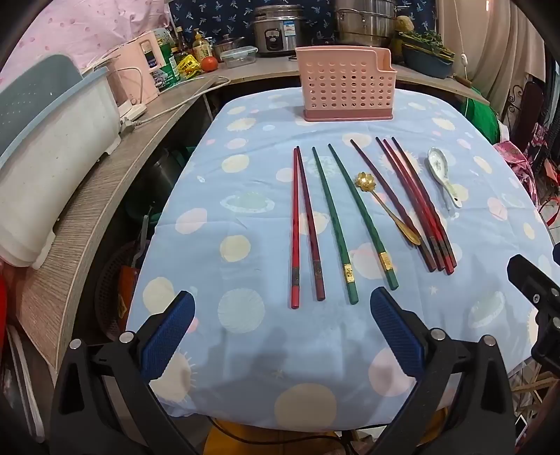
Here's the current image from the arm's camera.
distance camera to the wooden counter at <104, 195>: 24 cm
the point at <329, 380> observed depth: 14 cm
direct distance the pink perforated utensil holder at <345, 85>–the white ceramic spoon at <442, 176>: 23 cm
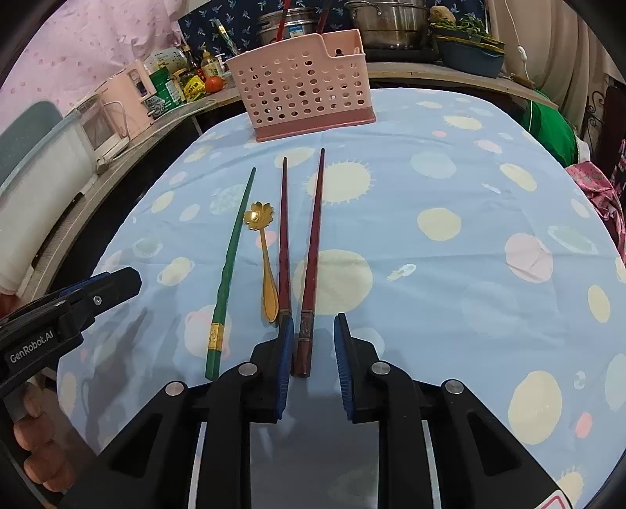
distance camera to the point at <376, 306>: 14 cm
the point at <309, 421> observed depth: 11 cm
direct distance the point at <378, 205>–the green chopstick at <230, 266>: 13 cm
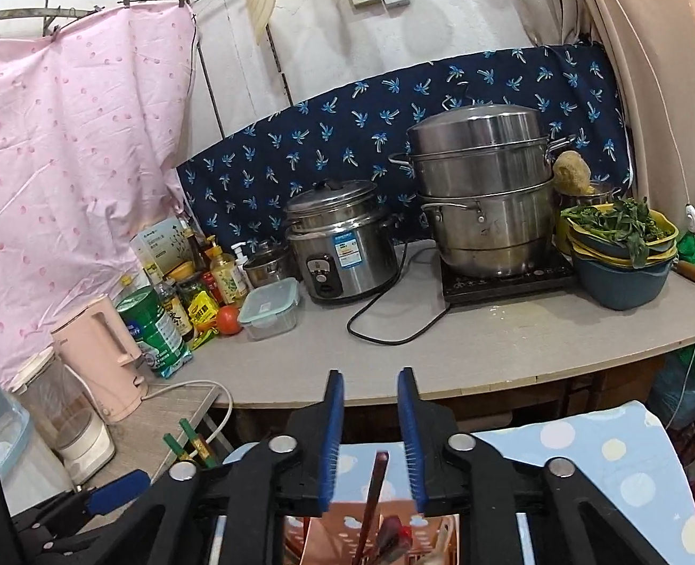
distance camera to the point at <515, 306>: 58 cm
the point at <400, 354> observed depth: 56 cm
direct distance the green chopsticks at <199, 445>–the point at <400, 354>: 39 cm
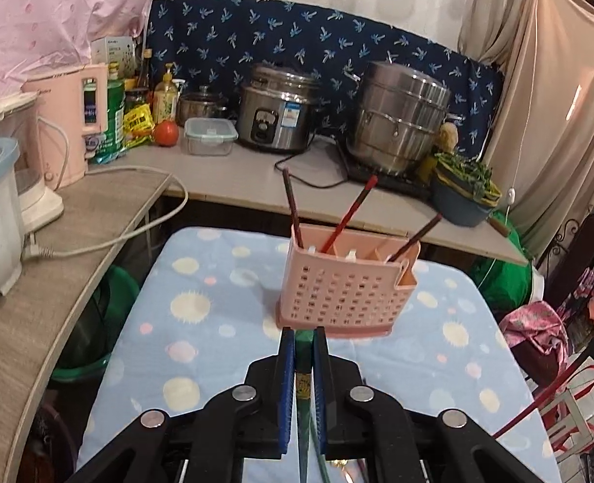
distance camera to the point at <278, 230>: 72 cm
the blue patterned board at <205, 331> observed depth: 39 cm
direct distance the pink kettle at <64, 126>–the pink perforated utensil holder at <344, 292>: 60 cm
